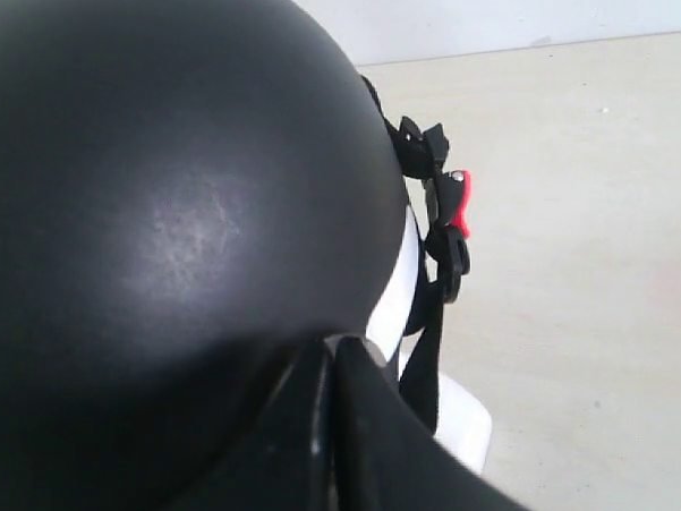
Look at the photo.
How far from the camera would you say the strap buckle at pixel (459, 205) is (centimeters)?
Approx. 22.9 centimeters.
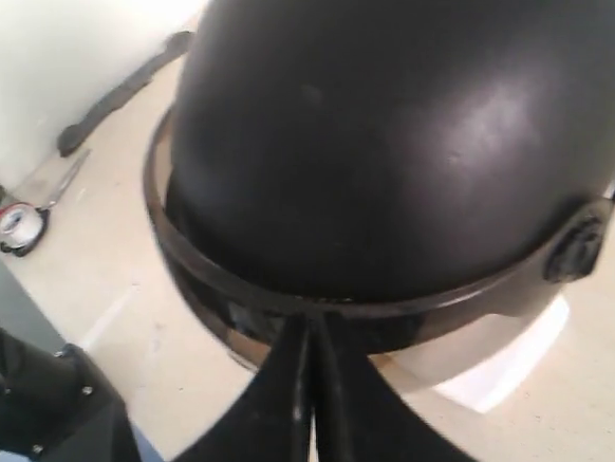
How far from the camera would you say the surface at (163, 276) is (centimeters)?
Approx. 67.1 centimeters.
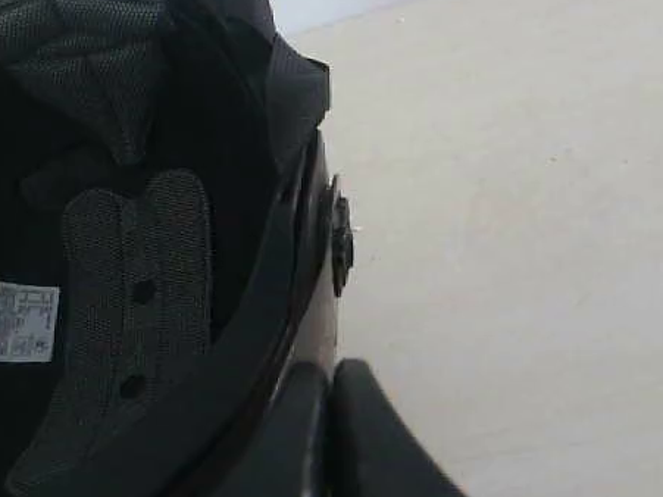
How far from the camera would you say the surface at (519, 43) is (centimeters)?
Approx. 53.7 centimeters.
